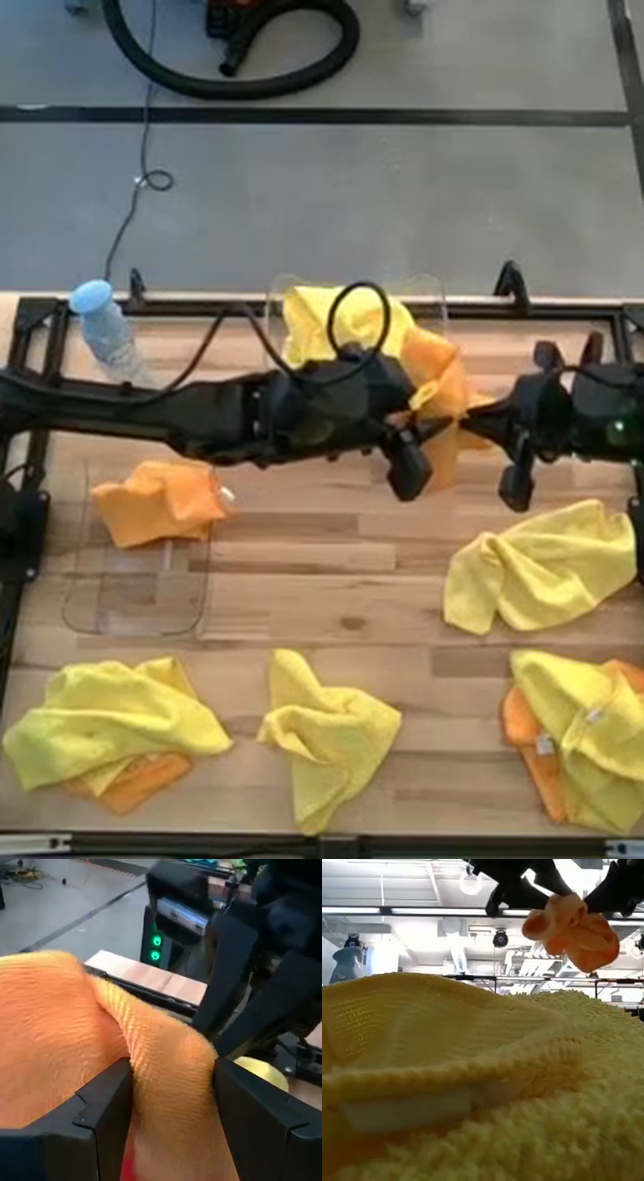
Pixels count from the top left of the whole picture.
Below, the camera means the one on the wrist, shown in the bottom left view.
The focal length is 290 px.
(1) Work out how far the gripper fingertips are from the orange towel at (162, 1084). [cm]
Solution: Roughly 1.3 cm.
